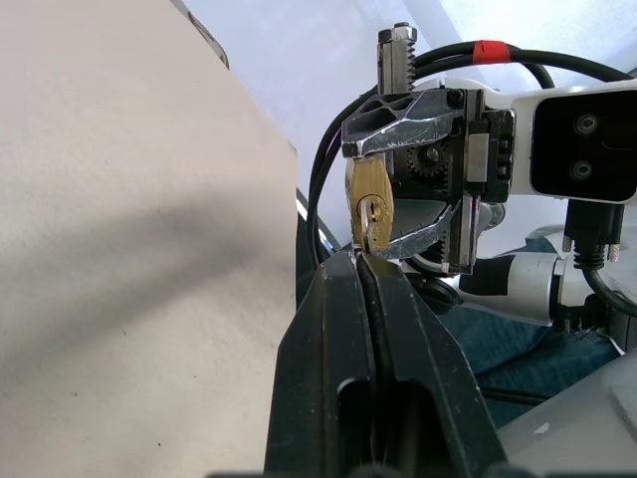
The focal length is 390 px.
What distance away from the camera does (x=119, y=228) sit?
0.235 metres

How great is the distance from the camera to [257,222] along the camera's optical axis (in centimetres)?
39.7

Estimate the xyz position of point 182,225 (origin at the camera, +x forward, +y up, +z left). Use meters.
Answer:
(0.289, 0.012, 0.100)

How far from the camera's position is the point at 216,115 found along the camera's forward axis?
46.2 centimetres

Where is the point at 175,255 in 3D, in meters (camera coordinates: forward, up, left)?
(0.265, -0.009, 0.096)

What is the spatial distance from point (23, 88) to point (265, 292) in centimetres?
21.3

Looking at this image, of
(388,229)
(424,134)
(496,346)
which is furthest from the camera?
(496,346)

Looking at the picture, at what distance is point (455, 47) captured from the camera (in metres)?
0.171

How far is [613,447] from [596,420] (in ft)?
0.054

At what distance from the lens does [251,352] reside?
0.901 feet

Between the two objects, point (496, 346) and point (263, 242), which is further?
point (496, 346)

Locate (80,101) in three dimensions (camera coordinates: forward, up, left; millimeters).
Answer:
(264, 95, 161)

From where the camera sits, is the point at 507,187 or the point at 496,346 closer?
the point at 507,187

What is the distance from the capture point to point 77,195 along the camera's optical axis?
0.721ft

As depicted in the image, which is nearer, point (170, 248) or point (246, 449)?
point (246, 449)

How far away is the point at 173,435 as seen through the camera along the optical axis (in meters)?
0.190

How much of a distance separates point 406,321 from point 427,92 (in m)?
0.100

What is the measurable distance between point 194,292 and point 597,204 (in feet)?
0.744

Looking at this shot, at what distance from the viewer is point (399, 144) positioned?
0.114 metres

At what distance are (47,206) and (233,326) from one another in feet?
0.438

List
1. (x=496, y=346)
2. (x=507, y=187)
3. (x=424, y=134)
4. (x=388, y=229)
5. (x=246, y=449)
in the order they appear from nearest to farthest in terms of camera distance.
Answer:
(x=388, y=229) < (x=424, y=134) < (x=507, y=187) < (x=246, y=449) < (x=496, y=346)

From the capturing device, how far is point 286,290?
0.368 m

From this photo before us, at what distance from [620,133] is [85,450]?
9.33 inches
